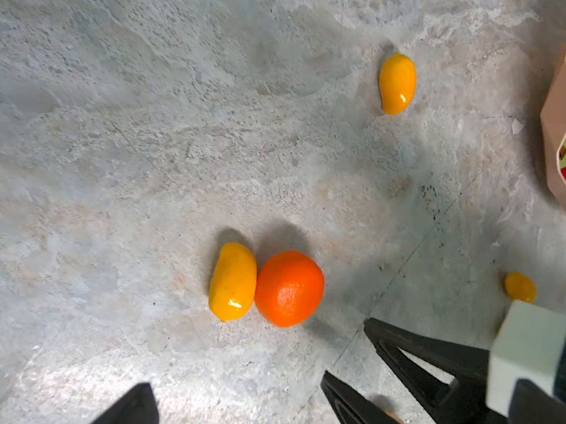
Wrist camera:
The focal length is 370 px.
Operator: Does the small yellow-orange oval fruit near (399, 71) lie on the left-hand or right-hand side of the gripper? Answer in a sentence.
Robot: From the hand's current position, the small yellow-orange oval fruit near (399, 71) is to the right.
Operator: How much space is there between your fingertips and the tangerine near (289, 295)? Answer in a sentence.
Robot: The distance from the fingertips to the tangerine near (289, 295) is 11.9 cm.
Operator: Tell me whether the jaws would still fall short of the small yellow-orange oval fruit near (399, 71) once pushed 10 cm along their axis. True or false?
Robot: true
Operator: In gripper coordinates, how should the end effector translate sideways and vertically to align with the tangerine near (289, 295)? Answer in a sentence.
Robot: The alignment correction needed for the tangerine near (289, 295) in the gripper's own frame is 2.6 cm left and 6.0 cm down.
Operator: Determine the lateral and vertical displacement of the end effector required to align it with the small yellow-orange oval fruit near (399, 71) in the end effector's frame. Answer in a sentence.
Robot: The alignment correction needed for the small yellow-orange oval fruit near (399, 71) in the end effector's frame is 4.5 cm right and 3.6 cm up.
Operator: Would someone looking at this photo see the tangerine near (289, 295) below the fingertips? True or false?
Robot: False.
